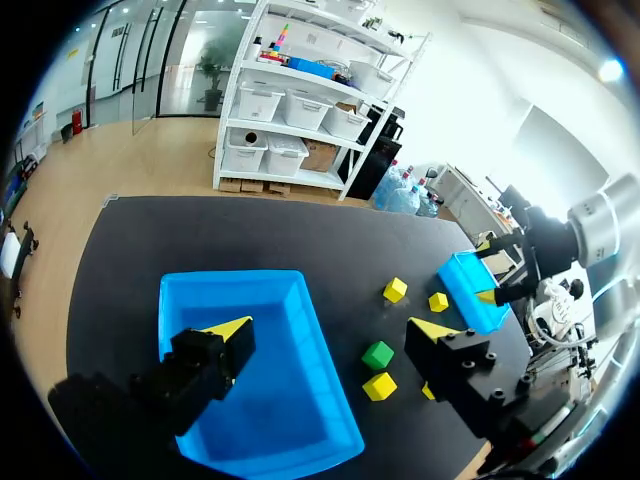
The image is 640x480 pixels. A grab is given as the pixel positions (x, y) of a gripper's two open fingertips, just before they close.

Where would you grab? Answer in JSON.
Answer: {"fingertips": [[429, 291], [435, 317]]}

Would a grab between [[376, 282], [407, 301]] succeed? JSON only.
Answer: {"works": true}

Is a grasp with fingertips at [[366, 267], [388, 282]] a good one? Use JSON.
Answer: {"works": false, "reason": "finger_hits_object"}

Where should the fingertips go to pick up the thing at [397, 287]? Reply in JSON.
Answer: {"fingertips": [[381, 284], [403, 299]]}

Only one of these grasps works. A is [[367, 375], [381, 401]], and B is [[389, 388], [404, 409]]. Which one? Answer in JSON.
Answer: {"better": "A", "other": "finger_hits_object"}

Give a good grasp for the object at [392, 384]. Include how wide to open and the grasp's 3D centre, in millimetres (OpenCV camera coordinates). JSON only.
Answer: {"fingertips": [[364, 375], [387, 399]], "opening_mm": 53, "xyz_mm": [66, 204, 244]}

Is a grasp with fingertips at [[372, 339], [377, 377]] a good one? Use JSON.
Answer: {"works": false, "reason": "blocked"}

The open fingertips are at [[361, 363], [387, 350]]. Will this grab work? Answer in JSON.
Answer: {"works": true}

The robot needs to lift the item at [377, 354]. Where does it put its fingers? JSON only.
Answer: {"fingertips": [[361, 346], [386, 367]]}

